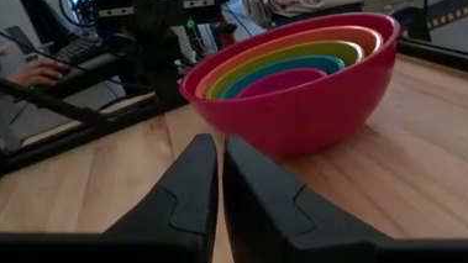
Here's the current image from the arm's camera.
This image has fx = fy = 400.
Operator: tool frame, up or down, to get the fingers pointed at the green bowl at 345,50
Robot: You'd move down.
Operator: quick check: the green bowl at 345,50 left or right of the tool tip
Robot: Right, I think.
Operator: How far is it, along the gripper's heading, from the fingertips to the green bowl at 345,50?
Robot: 0.373 m in the pointing direction.
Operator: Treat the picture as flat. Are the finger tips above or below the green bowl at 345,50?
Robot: In the picture, the finger tips are below the green bowl at 345,50.
